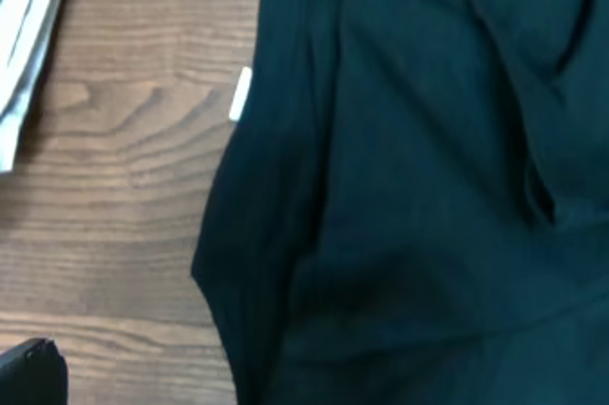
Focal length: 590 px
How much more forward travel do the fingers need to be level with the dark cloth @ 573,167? Approximately 176 mm.
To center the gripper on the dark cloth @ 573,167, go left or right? Right.
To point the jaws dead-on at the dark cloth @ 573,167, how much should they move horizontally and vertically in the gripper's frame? 105 mm to the right, 49 mm down.
